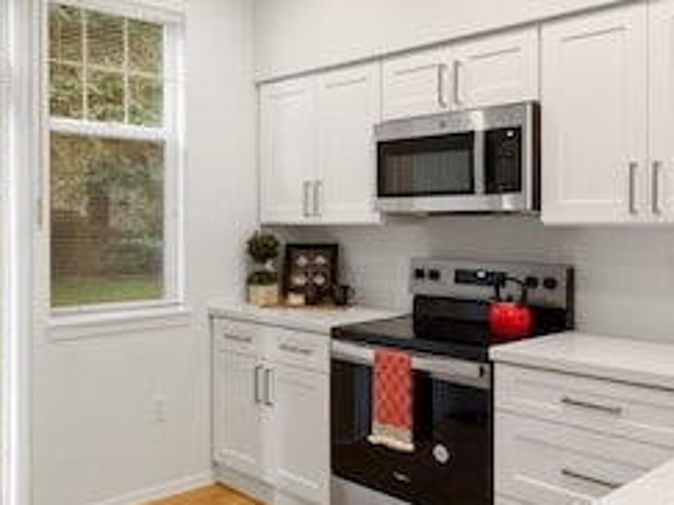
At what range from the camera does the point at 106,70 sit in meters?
3.40

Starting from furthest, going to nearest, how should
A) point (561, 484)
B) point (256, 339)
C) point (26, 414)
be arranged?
point (256, 339)
point (26, 414)
point (561, 484)

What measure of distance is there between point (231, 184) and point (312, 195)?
478 mm

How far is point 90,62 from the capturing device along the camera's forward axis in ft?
10.9

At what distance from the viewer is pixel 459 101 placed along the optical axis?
3076 millimetres

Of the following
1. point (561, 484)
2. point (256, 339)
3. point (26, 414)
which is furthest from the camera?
point (256, 339)

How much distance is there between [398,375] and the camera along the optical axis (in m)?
2.91

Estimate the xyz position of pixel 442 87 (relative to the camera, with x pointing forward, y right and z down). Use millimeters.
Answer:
(3118, 426, -699)

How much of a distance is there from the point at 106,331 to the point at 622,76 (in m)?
2.38

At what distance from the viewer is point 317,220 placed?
3.66 metres

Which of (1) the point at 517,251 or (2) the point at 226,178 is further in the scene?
(2) the point at 226,178

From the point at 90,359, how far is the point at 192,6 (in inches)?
71.5

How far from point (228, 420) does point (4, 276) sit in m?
1.34

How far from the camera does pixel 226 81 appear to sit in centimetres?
384

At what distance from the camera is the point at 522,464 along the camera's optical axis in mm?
2586

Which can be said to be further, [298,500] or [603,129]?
[298,500]

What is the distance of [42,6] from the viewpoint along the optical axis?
3011mm

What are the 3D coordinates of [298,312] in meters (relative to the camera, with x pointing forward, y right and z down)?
(3.61, -0.21, 0.28)

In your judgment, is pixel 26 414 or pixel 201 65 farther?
pixel 201 65

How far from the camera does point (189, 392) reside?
3.72 metres

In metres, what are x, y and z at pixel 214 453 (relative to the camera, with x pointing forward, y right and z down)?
(3.82, -0.65, 1.02)

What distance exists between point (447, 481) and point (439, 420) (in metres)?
0.22

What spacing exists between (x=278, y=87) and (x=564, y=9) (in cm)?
159
